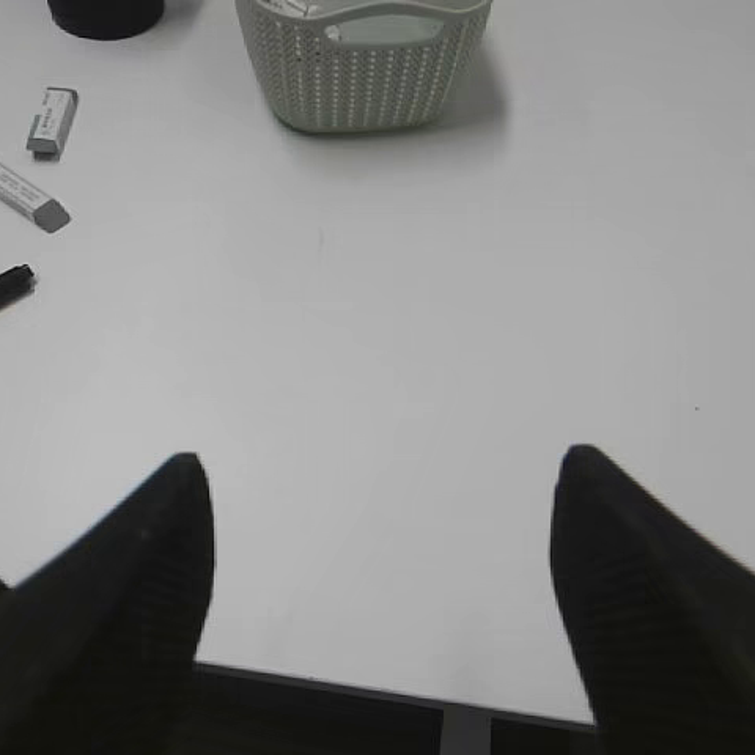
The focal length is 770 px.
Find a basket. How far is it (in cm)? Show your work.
Location: (342, 66)
Endpoints: (254, 66), (466, 66)
Apparent span = 466 - 254 = 212 px
Real span: about 12.8 cm
Depth = focal length * real span / apparent span = 770 * 12.8 / 212 = 46.5 cm
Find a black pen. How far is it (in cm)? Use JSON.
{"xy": [7, 287], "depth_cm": 39.6}
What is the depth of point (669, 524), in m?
0.095
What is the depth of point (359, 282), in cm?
42.8
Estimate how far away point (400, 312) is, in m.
0.418
